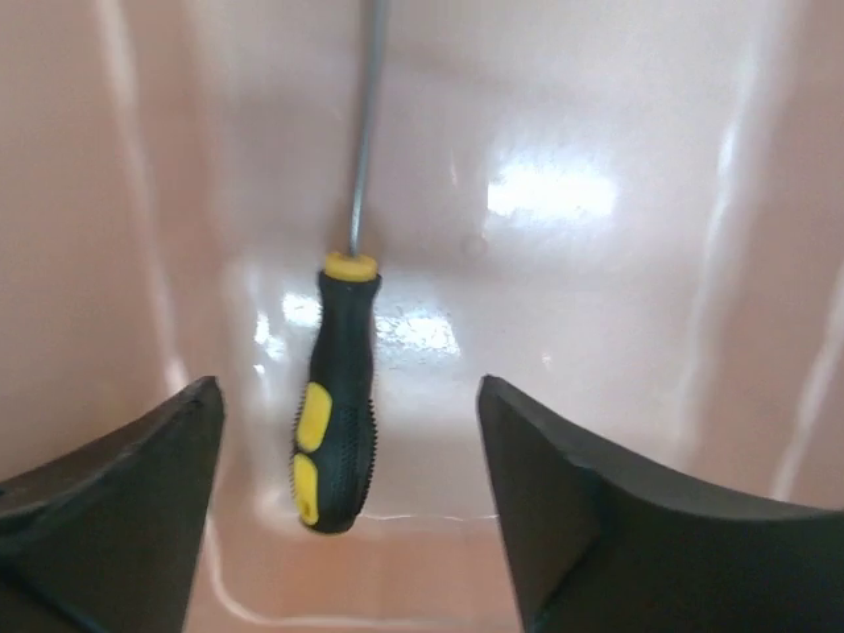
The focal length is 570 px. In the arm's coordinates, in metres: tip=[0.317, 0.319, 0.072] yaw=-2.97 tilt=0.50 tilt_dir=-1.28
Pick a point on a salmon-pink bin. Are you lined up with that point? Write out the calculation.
Salmon-pink bin: at (642, 264)
Where the gripper would land: (361, 333)
Error right in the picture: about 0.089 m
Error up in the picture: about 0.021 m
Picture right, in the arm's axes = (cos(yaw), sin(yaw)) = (cos(-2.97), sin(-2.97)) = (-0.985, -0.171)
Picture up, in the arm's axes = (-sin(yaw), cos(yaw)) = (0.171, -0.985)
Move = error right * picture right + error up * picture up = 0.089 * (-0.985, -0.171) + 0.021 * (0.171, -0.985) = (-0.084, -0.036) m
New position = tip + move = (0.317, 0.319) + (-0.084, -0.036) = (0.233, 0.283) m
Distance to move = sqrt((-0.084)^2 + (-0.036)^2) = 0.091 m
Lined up (within 0.02 m)? 0.091 >= 0.02, so no
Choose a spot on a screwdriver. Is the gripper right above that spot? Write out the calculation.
Screwdriver: at (336, 409)
Where the gripper would land: (361, 333)
Error right in the picture: about -0.007 m
Error up in the picture: about -0.025 m
Picture right, in the arm's axes = (cos(yaw), sin(yaw)) = (cos(-2.97), sin(-2.97)) = (-0.985, -0.171)
Picture up, in the arm's axes = (-sin(yaw), cos(yaw)) = (0.171, -0.985)
Move = error right * picture right + error up * picture up = -0.007 * (-0.985, -0.171) + (-0.025) * (0.171, -0.985) = (0.003, 0.026) m
New position = tip + move = (0.317, 0.319) + (0.003, 0.026) = (0.320, 0.345) m
Distance to move = sqrt(0.003^2 + 0.026^2) = 0.026 m
Lined up (within 0.02 m)? 0.026 >= 0.02, so no
